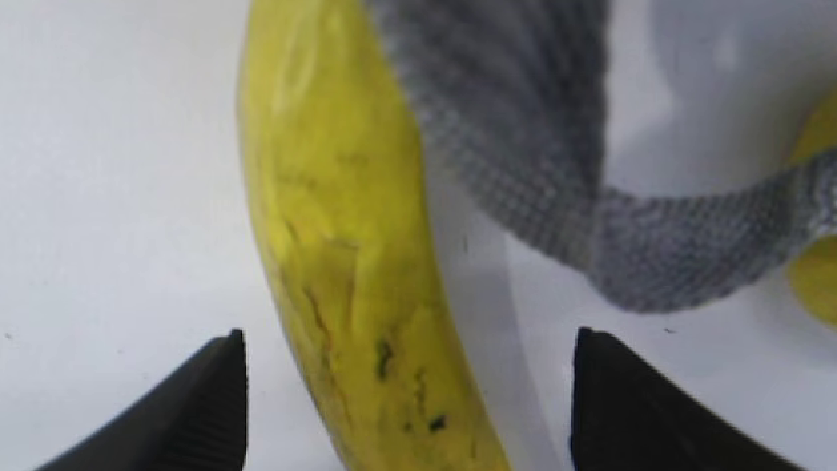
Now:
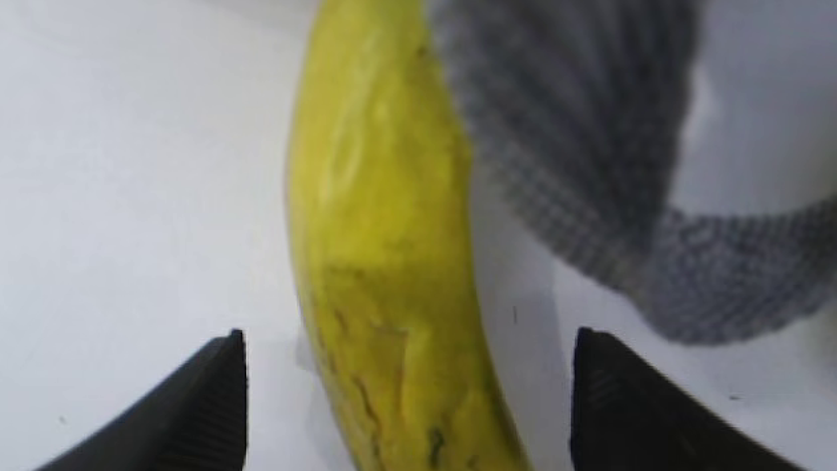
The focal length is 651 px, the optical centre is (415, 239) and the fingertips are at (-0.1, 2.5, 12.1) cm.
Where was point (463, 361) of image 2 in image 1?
[412, 277]
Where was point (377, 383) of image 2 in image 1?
[327, 295]
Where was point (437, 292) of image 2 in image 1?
[388, 207]
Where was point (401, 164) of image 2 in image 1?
[354, 78]
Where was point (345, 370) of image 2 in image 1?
[296, 281]
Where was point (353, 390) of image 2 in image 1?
[303, 301]
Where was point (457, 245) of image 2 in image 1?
[410, 166]
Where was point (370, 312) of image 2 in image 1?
[322, 224]
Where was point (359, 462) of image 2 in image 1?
[308, 373]
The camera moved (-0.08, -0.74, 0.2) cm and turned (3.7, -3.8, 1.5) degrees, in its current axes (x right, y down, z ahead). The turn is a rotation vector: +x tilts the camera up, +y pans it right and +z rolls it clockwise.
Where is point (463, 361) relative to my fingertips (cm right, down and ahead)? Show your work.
Same point in image 1: (412, 277)
Lens distortion: small
Without the rotation = (412, 277) rotated by (-3.7, 3.8, -1.5) degrees = (457, 319)
Shift in y = 319 − 361 = -42 px
Pixels from centre = 319 − 239 = 80 px
Depth = (focal length × move down − pixels from centre × move ahead) / shift = (651 × (-0.74) − 80 × 0.2) / (-42) = (-481.74 − 16) / (-42) = -497.74 / (-42) = 11.9 cm
Right of the camera = (x − centre x) × depth / focal length = (463 − 415) × 11.9 / 651 = 0.9 cm
Down from the camera = (y − centre y) × depth / focal length = (361 − 239) × 11.9 / 651 = 2.2 cm
From the fingertips = (right, down, depth) − fingertips = (0.9, 2.2, 11.9) − (-0.1, 2.5, 12.1) = (1.0, -0.3, -0.2) cm
Is that point where the fingertips would close? yes
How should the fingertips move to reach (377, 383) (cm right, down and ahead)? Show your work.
Same point in image 1: (327, 295)
Lens distortion: small
Without the rotation = (327, 295) rotated by (-3.7, 3.8, -1.5) degrees = (372, 339)
Shift in y = 339 − 383 = -44 px
Pixels from centre = 339 − 239 = 100 px
Depth = (focal length × move down − pixels from centre × move ahead) / shift = (651 × (-0.74) − 100 × 0.2) / (-44) = (-481.74 − 20) / (-44) = -501.74 / (-44) = 11.4 cm
Right of the camera = (x − centre x) × depth / focal length = (377 − 415) × 11.4 / 651 = -0.7 cm
Down from the camera = (y − centre y) × depth / focal length = (383 − 239) × 11.4 / 651 = 2.5 cm
From the fingertips = (right, down, depth) − fingertips = (-0.7, 2.5, 11.4) − (-0.1, 2.5, 12.1) = (-0.6, 0.0, -0.7) cm
Is that point where the fingertips would close? yes
